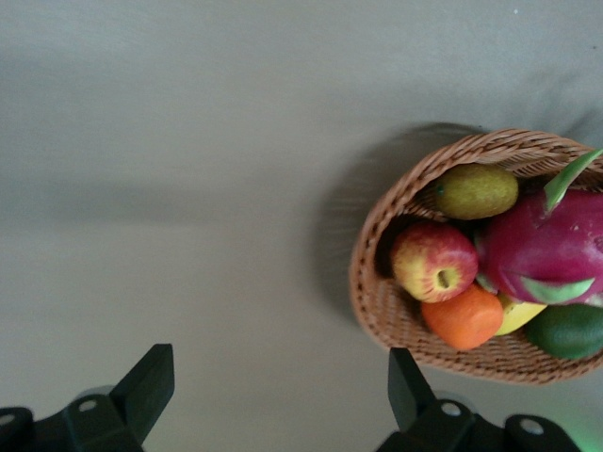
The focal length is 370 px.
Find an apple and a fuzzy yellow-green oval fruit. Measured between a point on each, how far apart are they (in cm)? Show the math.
Apple: pixel (434, 258), depth ≈ 30.2 cm
Fuzzy yellow-green oval fruit: pixel (474, 190), depth ≈ 28.8 cm
Gap across the image ≈ 6.1 cm
Depth gap = 30.2 - 28.8 = 1.4 cm
Distance = √(gap across the image² + depth gap²) = √(6.1² + 1.4²) = 6.3 cm
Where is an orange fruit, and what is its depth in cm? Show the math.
Location: (467, 319)
Opposite edges: (432, 331), (501, 305)
Size in the image = √((501 - 432)² + (331 - 305)²) = 74 px
Actual size ≈ 6.8 cm
Depth = focal length · actual size / size in the image = 370 · 6.8 / 74 = 34.0 cm
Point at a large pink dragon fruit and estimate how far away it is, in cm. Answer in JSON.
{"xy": [541, 249], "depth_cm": 28.0}
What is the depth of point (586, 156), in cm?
26.7
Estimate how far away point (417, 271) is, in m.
0.308
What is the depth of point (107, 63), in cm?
28.8
